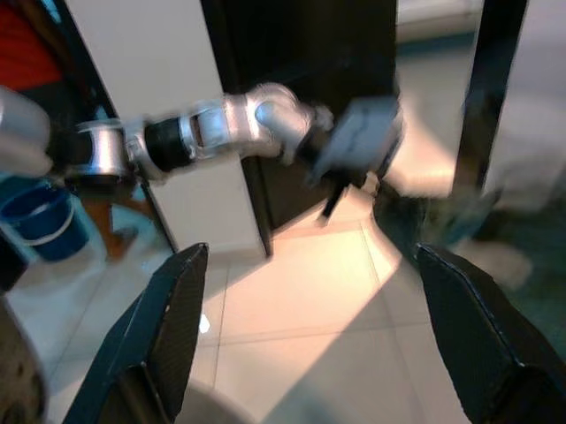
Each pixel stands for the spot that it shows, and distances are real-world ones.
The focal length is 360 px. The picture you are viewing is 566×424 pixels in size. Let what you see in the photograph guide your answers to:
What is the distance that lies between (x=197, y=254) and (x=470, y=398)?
0.074 m

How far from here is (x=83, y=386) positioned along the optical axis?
0.213 ft

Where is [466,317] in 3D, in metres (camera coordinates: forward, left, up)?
(0.083, -0.043, -0.026)

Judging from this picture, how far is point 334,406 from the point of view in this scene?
872 millimetres

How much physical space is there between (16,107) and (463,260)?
352 mm

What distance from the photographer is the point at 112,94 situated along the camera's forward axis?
37.33 inches

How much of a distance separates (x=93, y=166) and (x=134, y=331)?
324 mm

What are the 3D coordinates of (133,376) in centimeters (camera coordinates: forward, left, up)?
(6.6, 2.8, -3.2)

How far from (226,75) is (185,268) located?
914mm

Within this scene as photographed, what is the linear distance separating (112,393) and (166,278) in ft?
0.091

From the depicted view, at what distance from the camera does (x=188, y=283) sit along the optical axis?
0.299 ft

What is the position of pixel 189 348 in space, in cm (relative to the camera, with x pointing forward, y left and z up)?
(8.6, 2.2, -3.5)

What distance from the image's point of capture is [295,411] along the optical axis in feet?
2.878

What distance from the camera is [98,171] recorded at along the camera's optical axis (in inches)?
13.81

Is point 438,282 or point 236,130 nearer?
point 438,282

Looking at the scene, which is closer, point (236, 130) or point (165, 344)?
point (165, 344)

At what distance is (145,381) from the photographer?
67 mm

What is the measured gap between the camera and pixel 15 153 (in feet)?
0.990

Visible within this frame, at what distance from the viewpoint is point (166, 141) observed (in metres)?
0.372

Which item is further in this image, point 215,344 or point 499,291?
point 215,344

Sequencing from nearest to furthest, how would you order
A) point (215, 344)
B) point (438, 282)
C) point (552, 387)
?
point (552, 387), point (438, 282), point (215, 344)

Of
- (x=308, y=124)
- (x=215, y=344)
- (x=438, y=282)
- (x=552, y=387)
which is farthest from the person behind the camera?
(x=215, y=344)

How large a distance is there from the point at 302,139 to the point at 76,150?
220 mm
